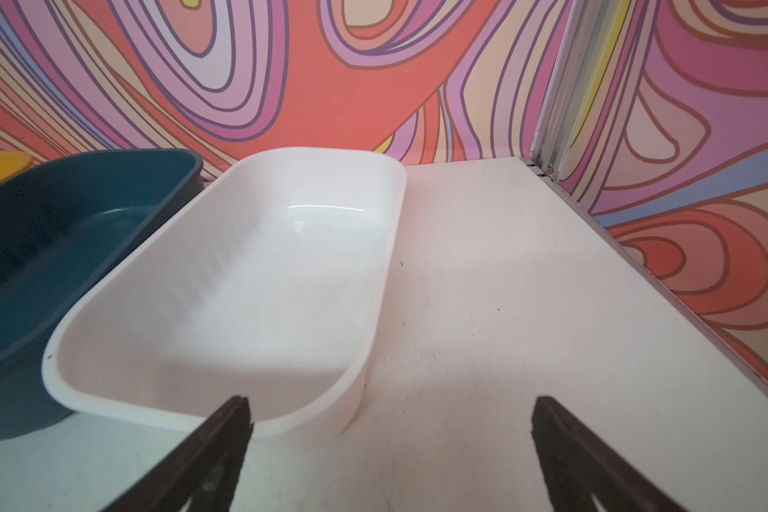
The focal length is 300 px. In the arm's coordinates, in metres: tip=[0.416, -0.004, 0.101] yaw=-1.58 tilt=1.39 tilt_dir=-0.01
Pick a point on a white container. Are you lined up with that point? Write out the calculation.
White container: pixel (240, 306)
Where the gripper would land if lowered straight down: (387, 507)
Gap right in the image ≈ -0.113 m
Gap up in the image ≈ 0.116 m
Image right, in the arm's axes = (cos(yaw), sin(yaw)) = (cos(-1.58), sin(-1.58)) = (-0.009, -1.000)
Image up, in the arm's axes = (-sin(yaw), cos(yaw)) = (1.000, -0.009)
Move = gap right × image right + gap up × image up = -0.113 × (-0.009, -1.000) + 0.116 × (1.000, -0.009) = (0.117, 0.112) m
Goal = tip + move = (0.416, -0.004) + (0.117, 0.112) = (0.533, 0.108) m
Length of the move = √(0.117² + 0.112²) = 0.162 m
Lined up (within 0.02 m)? 0.162 ≥ 0.02, so no
